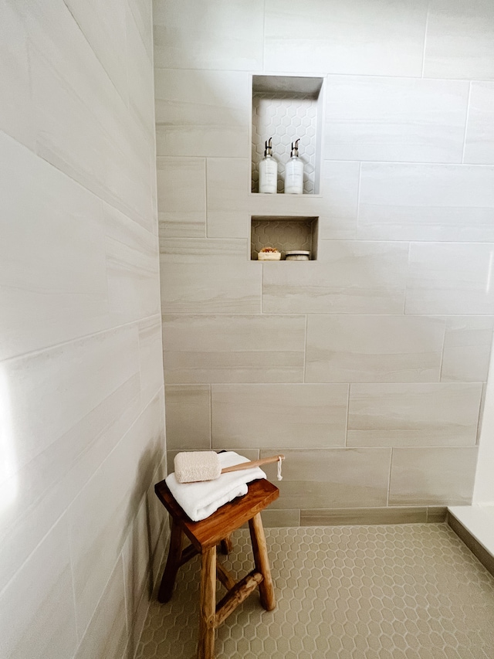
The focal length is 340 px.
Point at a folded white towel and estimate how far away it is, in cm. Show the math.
Location: (214, 489)
Edges: (179, 504), (258, 467)
Apparent size = sqrt((258 - 179)^2 + (504 - 467)^2) = 87 px
Real size ≈ 27.9 cm
Depth = focal length * real size / apparent size = 340 * 27.9 / 87 = 109.0 cm
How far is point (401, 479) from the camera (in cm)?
155.8
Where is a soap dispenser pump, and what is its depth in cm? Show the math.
Location: (294, 171)
Edges: (293, 194), (296, 139)
Apparent size = sqrt((296 - 293)^2 + (194 - 139)^2) = 55 px
Real size ≈ 22.3 cm
Depth = focal length * real size / apparent size = 340 * 22.3 / 55 = 137.9 cm
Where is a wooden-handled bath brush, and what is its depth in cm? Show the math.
Location: (212, 466)
Edges: (174, 467), (284, 459)
Apparent size = sqrt((284 - 174)^2 + (467 - 459)^2) = 110 px
Real size ≈ 36.3 cm
Depth = focal length * real size / apparent size = 340 * 36.3 / 110 = 112.2 cm
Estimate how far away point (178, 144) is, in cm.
131.1
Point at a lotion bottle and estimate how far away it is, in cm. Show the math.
Location: (268, 171)
Edges: (268, 193), (269, 137)
Apparent size = sqrt((269 - 268)^2 + (193 - 137)^2) = 56 px
Real size ≈ 22.5 cm
Depth = focal length * real size / apparent size = 340 * 22.5 / 56 = 136.6 cm
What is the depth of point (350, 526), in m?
1.579
